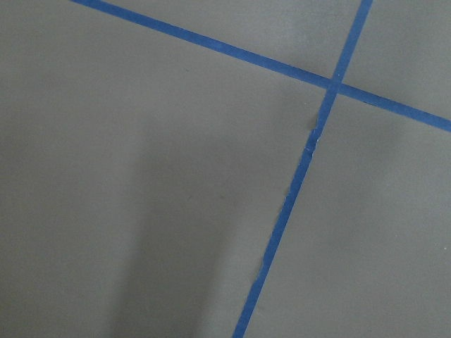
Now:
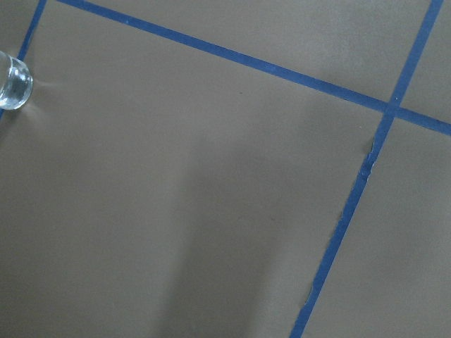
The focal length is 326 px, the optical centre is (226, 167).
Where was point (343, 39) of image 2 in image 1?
[287, 16]
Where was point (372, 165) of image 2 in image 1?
[317, 140]
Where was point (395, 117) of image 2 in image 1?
[338, 94]
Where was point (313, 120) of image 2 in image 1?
[260, 97]
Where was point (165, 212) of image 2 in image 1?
[114, 195]
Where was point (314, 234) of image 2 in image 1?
[263, 210]
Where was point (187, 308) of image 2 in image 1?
[140, 291]
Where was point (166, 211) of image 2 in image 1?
[115, 194]
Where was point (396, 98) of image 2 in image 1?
[338, 74]
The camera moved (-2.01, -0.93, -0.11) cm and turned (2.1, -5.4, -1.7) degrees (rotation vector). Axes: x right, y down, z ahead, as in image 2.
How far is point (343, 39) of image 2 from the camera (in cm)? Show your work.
Match in image 1: (287, 16)
Lens distortion: small
Without the rotation = (287, 16) rotated by (-2.1, 5.4, 1.7) degrees = (323, 29)
Disparity in x = 323 − 343 = -20 px
Pixels from centre = 323 − 226 = 97 px
Depth = (focal length × move right − pixels from centre × move ahead) / disparity = (326 × (-2.01) − 97 × (-0.11)) / (-20) = (-655.26 − (-10.67)) / (-20) = -644.59 / (-20) = 32.2 cm
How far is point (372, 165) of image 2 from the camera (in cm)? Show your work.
Match in image 1: (317, 140)
Lens distortion: small
Without the rotation = (317, 140) rotated by (-2.1, 5.4, 1.7) degrees = (351, 155)
Disparity in x = 351 − 372 = -21 px
Pixels from centre = 351 − 226 = 125 px
Depth = (focal length × move right − pixels from centre × move ahead) / disparity = (326 × (-2.01) − 125 × (-0.11)) / (-21) = (-655.26 − (-13.75)) / (-21) = -641.51 / (-21) = 30.5 cm
